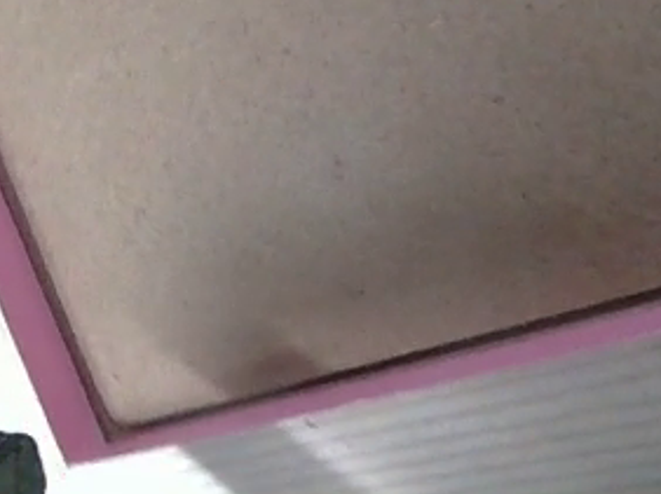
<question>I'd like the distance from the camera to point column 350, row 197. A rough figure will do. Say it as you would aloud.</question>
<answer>Ten centimetres</answer>
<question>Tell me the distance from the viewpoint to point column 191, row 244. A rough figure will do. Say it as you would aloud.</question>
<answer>Twelve centimetres</answer>
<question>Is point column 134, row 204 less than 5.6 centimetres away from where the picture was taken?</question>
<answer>No</answer>
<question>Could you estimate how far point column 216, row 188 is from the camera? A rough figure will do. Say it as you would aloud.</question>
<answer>Eleven centimetres</answer>
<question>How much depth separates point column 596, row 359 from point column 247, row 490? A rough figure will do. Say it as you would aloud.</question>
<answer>Three centimetres</answer>
